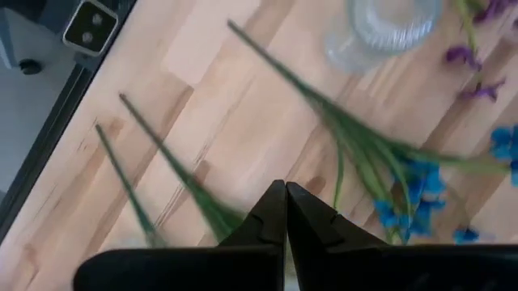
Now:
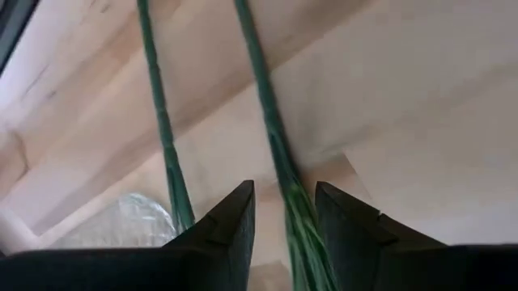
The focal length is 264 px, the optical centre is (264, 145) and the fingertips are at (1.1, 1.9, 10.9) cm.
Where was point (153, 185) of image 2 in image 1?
[128, 226]
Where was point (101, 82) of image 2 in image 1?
[87, 182]
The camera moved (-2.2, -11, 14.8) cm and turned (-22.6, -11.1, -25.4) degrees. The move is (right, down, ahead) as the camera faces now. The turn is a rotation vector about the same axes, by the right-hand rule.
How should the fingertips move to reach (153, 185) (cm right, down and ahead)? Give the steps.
In image 1: (128, 226)
Lens distortion: small
Without the rotation = (128, 226) rotated by (22.6, 11.1, 25.4) degrees = (189, 70)
Shift in y = 70 - 185 = -115 px
Pixels from centre = 70 - 145 = -75 px
Depth = (focal length * move down - pixels from centre * move ahead) / shift = (264 * (-11) - (-75) * 14.8) / (-115) = (-2904 - (-1110)) / (-115) = -1794 / (-115) = 15.6 cm
Right of the camera = (x - centre x) * depth / focal length = (153 - 264) * 15.6 / 264 = -6.6 cm
Down from the camera = (y - centre y) * depth / focal length = (185 - 145) * 15.6 / 264 = 2.4 cm
Offset = (right, down, depth) - fingertips = (-6.6, 2.4, 15.6) - (1.1, 1.9, 10.9) = (-7.7, 0.5, 4.7) cm
Is that point where the fingertips would close? no
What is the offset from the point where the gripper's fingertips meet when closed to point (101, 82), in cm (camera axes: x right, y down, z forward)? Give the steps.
In image 1: (87, 182)
Lens distortion: small
Without the rotation = (87, 182) rotated by (22.6, 11.1, 25.4) degrees = (166, 13)
Shift in y = 13 - 82 = -69 px
Pixels from centre = 13 - 145 = -132 px
Depth = (focal length * move down - pixels from centre * move ahead) / shift = (264 * (-11) - (-132) * 14.8) / (-69) = (-2904 - (-1953.6)) / (-69) = -950.4 / (-69) = 13.8 cm
Right of the camera = (x - centre x) * depth / focal length = (101 - 264) * 13.8 / 264 = -8.5 cm
Down from the camera = (y - centre y) * depth / focal length = (82 - 145) * 13.8 / 264 = -3.3 cm
Offset = (right, down, depth) - fingertips = (-8.5, -3.3, 13.8) - (1.1, 1.9, 10.9) = (-9.6, -5.2, 2.9) cm
Is that point where the fingertips would close? no
